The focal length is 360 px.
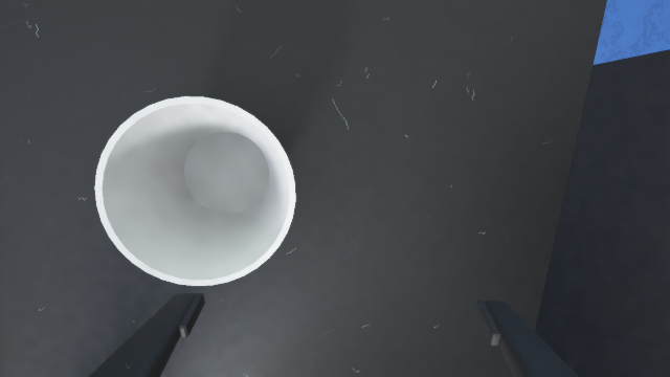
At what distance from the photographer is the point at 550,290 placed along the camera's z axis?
0.623m

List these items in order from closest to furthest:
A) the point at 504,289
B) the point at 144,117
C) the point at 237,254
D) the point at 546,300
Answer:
the point at 144,117 < the point at 237,254 < the point at 504,289 < the point at 546,300

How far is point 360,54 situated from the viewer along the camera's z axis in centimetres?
25.4

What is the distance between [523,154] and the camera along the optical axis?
28.3 cm

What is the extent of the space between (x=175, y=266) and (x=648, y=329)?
56.5cm

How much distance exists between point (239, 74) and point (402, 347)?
244mm

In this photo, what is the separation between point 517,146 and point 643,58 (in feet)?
1.262

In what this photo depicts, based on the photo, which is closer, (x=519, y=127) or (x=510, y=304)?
(x=519, y=127)

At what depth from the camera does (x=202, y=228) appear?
22.6 centimetres

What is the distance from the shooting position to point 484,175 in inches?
11.09

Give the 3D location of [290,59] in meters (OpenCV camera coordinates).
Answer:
(-0.030, -0.088, 0.249)

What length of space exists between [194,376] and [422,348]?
18.1cm

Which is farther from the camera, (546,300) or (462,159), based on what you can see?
(546,300)

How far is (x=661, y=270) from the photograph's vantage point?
1.473 ft

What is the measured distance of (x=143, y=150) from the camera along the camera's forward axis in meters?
0.188

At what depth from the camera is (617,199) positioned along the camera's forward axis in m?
0.517

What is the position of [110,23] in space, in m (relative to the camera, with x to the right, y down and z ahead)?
(-0.143, -0.105, 0.231)
